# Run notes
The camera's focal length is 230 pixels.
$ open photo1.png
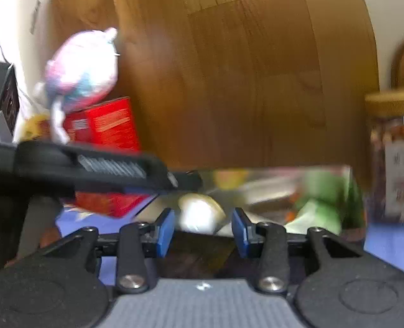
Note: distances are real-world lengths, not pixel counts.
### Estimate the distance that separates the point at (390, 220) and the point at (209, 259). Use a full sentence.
The distance from the point at (390, 220) to the point at (209, 259) is 8.8 inches.

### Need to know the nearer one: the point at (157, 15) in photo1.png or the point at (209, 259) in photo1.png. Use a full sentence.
Out of the point at (157, 15) in photo1.png and the point at (209, 259) in photo1.png, closest to the camera is the point at (209, 259) in photo1.png.

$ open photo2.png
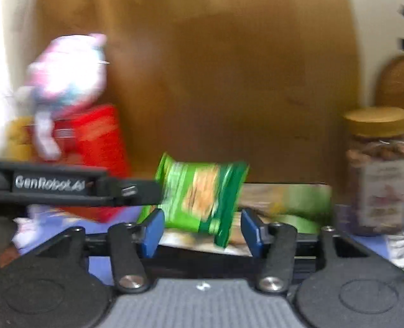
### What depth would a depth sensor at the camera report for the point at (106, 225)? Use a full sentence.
The point at (106, 225) is at a depth of 15.4 inches.

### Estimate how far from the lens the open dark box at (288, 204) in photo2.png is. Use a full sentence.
Relative to the camera, the open dark box at (288, 204) in photo2.png sits at a depth of 11.4 inches.

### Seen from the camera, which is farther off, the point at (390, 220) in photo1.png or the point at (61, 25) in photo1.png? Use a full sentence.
Out of the point at (390, 220) in photo1.png and the point at (61, 25) in photo1.png, the one further from the camera is the point at (61, 25) in photo1.png.

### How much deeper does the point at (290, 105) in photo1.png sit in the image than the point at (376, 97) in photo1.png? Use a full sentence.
The depth gap between the point at (376, 97) in photo1.png and the farther point at (290, 105) in photo1.png is 4.2 inches.

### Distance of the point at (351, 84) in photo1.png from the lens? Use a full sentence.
The distance between the camera and the point at (351, 84) in photo1.png comes out to 10.6 inches.

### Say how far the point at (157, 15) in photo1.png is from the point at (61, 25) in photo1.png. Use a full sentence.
The point at (157, 15) in photo1.png and the point at (61, 25) in photo1.png are 11.8 inches apart.

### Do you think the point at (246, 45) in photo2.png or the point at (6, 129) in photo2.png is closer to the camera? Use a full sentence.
Depth-wise, of the point at (246, 45) in photo2.png and the point at (6, 129) in photo2.png, the nearer is the point at (246, 45) in photo2.png.

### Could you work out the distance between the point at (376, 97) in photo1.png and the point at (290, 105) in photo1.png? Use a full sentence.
The point at (290, 105) in photo1.png lies at a distance from the point at (376, 97) in photo1.png of about 5.2 inches.

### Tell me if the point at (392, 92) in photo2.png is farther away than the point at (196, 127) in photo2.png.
no

